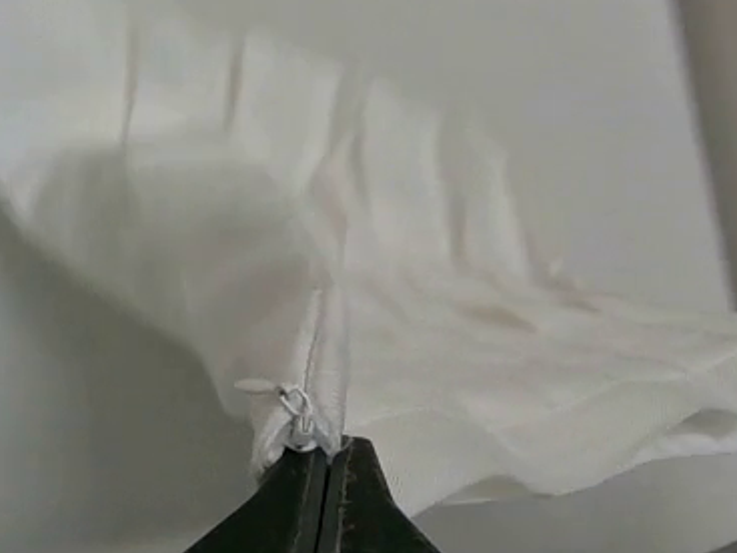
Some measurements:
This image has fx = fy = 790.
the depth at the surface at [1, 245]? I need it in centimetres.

32.7 centimetres

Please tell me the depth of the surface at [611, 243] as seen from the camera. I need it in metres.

0.629 metres

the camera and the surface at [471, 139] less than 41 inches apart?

yep

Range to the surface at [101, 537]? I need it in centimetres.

32.5 centimetres

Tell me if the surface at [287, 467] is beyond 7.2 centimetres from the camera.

yep

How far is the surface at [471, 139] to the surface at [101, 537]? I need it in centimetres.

33.2 centimetres

